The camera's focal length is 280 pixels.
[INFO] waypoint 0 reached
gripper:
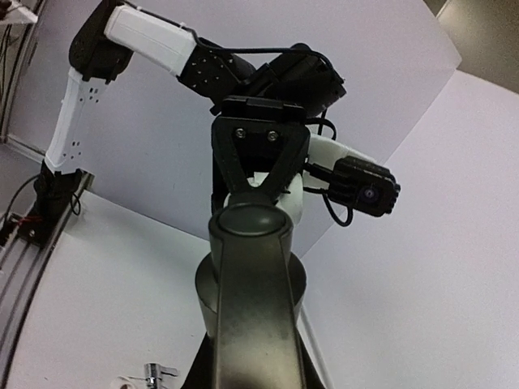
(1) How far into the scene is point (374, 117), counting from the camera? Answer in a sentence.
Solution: It's roughly 74.2 centimetres from the lens.
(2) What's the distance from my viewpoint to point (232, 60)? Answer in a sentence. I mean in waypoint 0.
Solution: The camera is 27.1 centimetres from point (232, 60).
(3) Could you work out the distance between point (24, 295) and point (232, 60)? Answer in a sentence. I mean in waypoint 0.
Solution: My estimate is 51.0 centimetres.
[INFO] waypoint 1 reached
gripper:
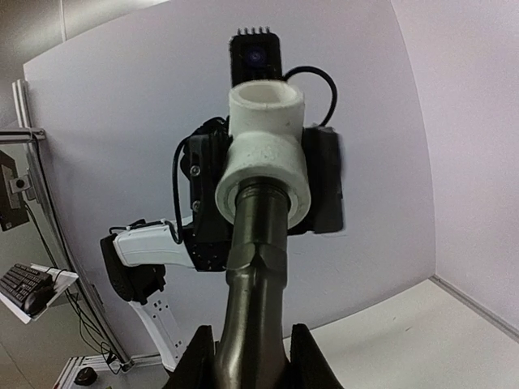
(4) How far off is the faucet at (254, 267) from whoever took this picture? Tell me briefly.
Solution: Somewhere near 8.7 centimetres.
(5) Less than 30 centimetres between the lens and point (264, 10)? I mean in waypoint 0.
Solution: No.
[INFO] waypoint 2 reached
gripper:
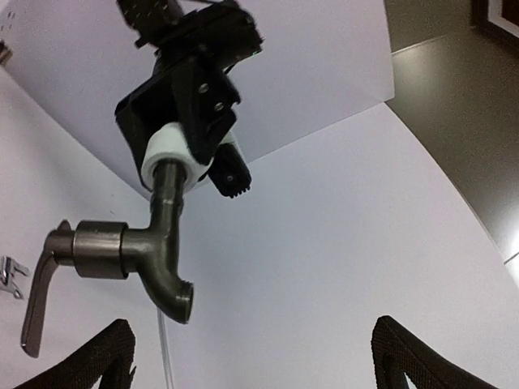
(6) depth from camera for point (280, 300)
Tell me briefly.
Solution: Close to 67.7 centimetres.
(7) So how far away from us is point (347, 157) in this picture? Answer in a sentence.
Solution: That's 82.9 centimetres.
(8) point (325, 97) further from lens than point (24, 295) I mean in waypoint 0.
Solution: No.
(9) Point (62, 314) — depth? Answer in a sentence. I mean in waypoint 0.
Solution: That's 39.3 centimetres.
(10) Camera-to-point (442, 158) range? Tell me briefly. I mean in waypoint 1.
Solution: About 67.1 centimetres from the camera.
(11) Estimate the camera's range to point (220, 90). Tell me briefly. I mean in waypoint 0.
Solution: Roughly 27.5 centimetres from the viewpoint.
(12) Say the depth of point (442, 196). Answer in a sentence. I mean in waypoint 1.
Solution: It's about 70.9 centimetres away.
